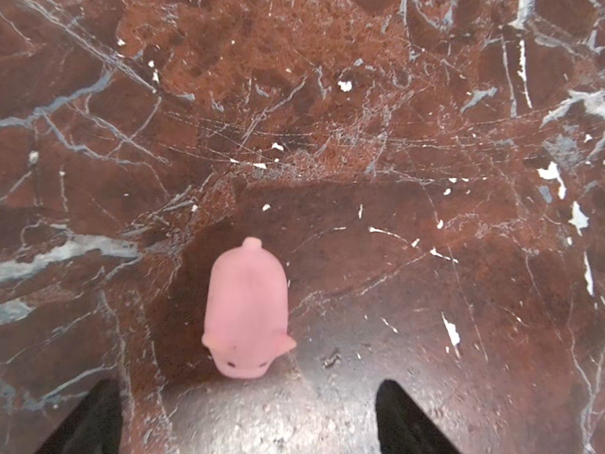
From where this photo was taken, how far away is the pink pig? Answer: Close to 131 mm.
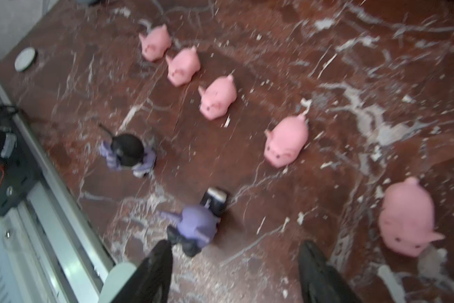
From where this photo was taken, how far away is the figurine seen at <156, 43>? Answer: Close to 318 mm.
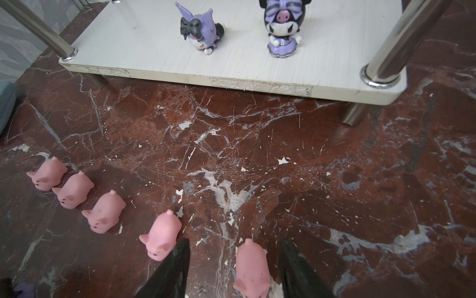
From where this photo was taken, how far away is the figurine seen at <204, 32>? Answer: Close to 195 mm.
